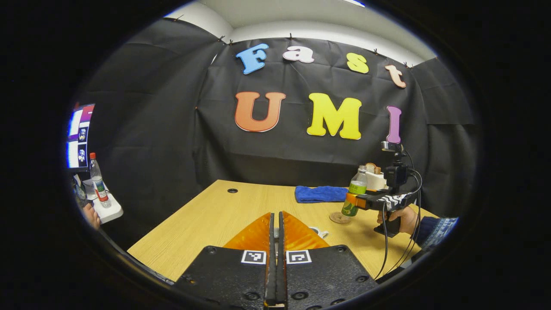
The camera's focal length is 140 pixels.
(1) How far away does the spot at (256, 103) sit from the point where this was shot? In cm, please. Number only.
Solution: 78
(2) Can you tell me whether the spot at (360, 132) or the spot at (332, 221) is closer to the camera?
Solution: spot at (332, 221)
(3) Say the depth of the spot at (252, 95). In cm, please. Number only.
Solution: 78
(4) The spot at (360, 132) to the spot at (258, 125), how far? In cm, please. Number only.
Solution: 62
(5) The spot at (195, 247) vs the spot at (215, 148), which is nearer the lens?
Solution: spot at (195, 247)
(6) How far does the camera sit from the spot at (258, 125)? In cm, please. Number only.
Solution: 77
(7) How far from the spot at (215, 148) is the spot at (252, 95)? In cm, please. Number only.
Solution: 44
